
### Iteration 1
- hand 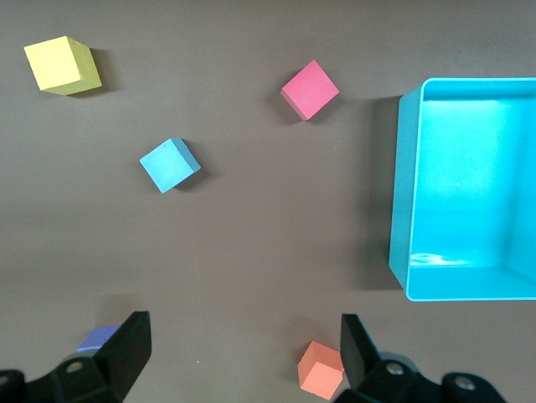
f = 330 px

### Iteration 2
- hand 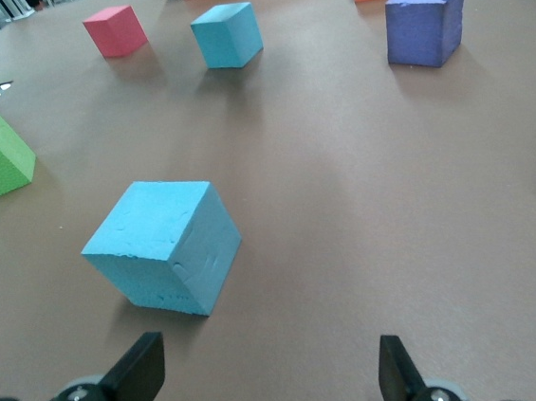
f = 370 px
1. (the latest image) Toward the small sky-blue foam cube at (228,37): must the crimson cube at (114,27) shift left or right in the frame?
right
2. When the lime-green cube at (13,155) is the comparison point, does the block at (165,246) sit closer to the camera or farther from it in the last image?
closer
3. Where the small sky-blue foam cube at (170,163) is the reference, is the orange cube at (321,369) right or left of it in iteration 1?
right
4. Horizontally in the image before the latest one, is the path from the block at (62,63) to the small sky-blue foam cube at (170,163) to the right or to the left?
right
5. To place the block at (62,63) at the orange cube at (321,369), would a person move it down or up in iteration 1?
down
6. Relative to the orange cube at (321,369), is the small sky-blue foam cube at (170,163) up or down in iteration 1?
up
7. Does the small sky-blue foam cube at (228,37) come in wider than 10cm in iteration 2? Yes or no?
no
